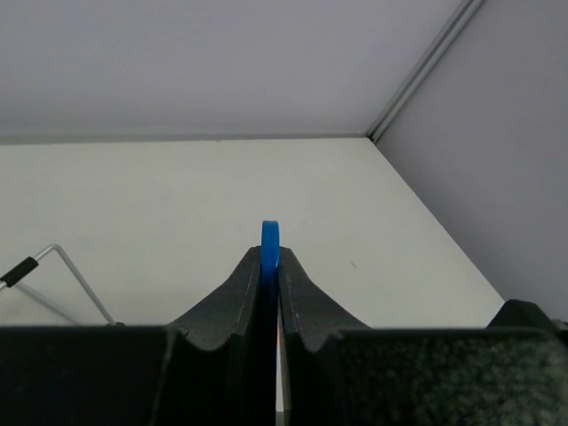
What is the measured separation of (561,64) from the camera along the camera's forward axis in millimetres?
695

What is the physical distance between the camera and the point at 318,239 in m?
0.64

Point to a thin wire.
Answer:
(16, 271)

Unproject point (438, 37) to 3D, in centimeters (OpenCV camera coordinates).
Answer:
(32.5, -37.0, 83.8)

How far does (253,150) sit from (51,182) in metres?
0.34

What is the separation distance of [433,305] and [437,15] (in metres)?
0.56

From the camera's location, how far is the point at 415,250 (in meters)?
0.74

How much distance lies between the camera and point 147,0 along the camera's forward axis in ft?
1.60

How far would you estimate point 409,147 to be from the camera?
3.082ft

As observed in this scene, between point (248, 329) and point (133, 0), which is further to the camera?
point (133, 0)

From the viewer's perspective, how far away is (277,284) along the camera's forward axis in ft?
0.38

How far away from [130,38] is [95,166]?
0.18 meters

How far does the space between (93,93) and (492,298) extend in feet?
2.49

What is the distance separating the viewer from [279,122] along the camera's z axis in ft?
2.63

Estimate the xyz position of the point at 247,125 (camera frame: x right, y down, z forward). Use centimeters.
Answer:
(-7.1, -16.7, 76.3)

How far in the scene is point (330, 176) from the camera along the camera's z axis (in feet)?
2.55

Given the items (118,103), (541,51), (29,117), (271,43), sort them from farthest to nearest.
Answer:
1. (541,51)
2. (271,43)
3. (118,103)
4. (29,117)
